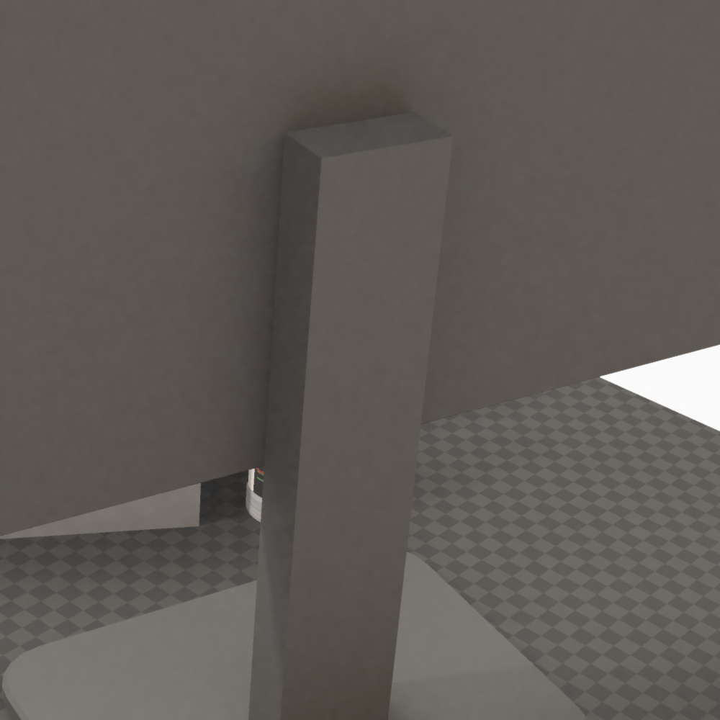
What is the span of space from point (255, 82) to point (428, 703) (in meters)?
0.30

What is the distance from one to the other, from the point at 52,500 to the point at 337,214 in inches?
5.79

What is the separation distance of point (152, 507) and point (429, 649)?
0.17 m

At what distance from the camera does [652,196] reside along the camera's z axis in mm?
734

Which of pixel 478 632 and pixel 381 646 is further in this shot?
pixel 478 632

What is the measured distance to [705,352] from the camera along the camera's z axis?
2.41 meters

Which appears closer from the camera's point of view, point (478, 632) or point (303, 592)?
point (303, 592)

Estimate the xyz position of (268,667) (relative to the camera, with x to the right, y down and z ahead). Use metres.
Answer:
(-0.037, 0.126, 0.715)

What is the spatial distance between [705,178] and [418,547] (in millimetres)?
252

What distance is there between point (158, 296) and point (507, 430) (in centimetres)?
41.3

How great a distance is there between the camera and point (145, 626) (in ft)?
2.62

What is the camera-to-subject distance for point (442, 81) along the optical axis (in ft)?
2.11

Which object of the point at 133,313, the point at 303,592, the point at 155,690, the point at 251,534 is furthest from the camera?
the point at 251,534

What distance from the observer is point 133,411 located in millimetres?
636

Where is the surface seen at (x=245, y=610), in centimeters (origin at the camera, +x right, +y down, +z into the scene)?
(-5.3, 11.7, 81.3)

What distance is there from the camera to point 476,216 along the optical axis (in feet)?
2.24

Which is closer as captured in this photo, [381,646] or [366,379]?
[366,379]

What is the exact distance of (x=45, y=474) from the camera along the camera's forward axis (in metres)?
0.63

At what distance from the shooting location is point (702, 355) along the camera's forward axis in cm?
240.6

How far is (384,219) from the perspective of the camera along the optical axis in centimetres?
62.4

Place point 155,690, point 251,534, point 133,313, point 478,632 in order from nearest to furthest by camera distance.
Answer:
point 133,313 → point 155,690 → point 478,632 → point 251,534

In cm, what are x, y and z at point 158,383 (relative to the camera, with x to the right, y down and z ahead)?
(-7.4, 0.9, 63.6)

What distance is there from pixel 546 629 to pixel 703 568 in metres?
0.10
